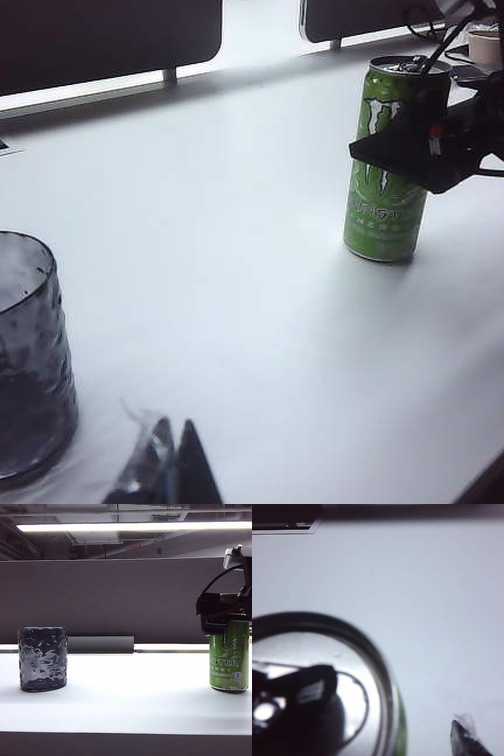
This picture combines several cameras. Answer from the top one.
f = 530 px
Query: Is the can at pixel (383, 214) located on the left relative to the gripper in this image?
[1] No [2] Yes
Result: [1]
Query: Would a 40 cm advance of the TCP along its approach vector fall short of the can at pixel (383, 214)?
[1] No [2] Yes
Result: [1]
